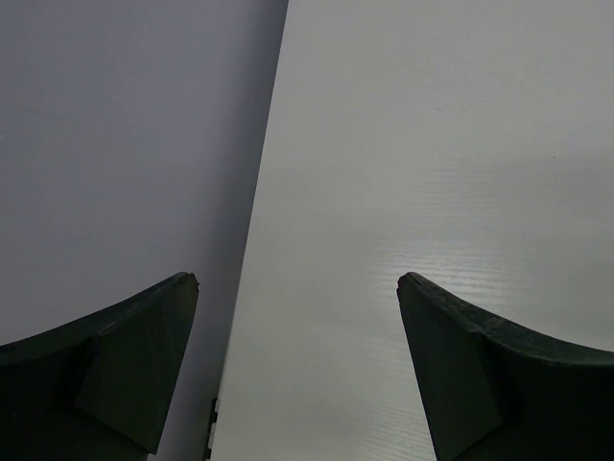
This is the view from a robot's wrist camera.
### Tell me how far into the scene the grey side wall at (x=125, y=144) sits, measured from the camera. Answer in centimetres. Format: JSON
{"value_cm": 26.2}

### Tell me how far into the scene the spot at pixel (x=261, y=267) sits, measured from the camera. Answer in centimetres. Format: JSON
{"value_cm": 32.6}

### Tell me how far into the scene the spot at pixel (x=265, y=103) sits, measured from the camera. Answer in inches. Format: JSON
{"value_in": 15.7}

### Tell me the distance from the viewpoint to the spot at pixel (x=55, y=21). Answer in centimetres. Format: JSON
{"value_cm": 21.5}

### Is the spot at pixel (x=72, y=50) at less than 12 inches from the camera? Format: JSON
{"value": true}

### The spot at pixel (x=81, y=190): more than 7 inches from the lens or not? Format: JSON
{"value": true}

